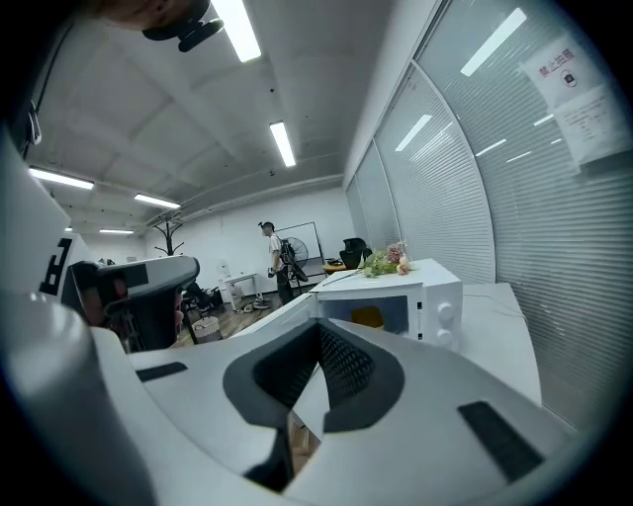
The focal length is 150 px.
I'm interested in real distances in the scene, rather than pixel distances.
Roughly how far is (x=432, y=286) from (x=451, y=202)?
3.565 feet

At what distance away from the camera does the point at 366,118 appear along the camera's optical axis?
1.75 meters

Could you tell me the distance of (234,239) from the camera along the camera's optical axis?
482.2cm

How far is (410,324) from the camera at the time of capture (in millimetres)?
412

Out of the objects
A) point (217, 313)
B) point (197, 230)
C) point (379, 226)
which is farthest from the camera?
point (197, 230)

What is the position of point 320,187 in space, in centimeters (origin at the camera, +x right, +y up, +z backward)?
(11.5, 200.2, -457.9)

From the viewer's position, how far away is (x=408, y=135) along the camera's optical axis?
114.7 cm

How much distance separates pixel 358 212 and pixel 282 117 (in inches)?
113.34

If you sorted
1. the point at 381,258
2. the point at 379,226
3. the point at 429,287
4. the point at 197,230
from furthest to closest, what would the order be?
the point at 197,230
the point at 379,226
the point at 381,258
the point at 429,287

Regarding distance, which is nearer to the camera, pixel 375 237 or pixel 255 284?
pixel 375 237

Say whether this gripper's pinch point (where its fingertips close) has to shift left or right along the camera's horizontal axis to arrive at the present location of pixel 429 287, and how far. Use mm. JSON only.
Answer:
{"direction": "right", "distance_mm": 326}

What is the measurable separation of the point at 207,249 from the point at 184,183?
2.54m

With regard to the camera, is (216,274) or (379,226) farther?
(216,274)

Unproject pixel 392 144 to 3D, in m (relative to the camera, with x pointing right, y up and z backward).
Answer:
(0.903, 1.269, -1.478)

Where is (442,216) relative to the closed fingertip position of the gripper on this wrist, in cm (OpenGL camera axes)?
(113.0, 34.7, -99.0)

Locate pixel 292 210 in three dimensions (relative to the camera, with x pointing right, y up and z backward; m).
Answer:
(-0.803, 1.274, -4.663)

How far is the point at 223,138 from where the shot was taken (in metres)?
2.73

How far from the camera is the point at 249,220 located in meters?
4.75

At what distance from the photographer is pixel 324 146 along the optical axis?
3924mm

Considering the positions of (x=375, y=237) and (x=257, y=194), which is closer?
(x=375, y=237)

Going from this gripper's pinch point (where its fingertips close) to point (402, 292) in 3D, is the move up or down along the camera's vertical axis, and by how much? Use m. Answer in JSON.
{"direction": "down", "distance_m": 0.080}

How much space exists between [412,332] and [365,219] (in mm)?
3139

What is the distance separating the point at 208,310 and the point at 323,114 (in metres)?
6.20

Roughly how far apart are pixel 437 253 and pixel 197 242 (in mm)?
6864

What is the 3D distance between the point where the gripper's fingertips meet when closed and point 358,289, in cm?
41.1

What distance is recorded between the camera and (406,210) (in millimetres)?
1666

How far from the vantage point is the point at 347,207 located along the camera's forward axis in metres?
4.58
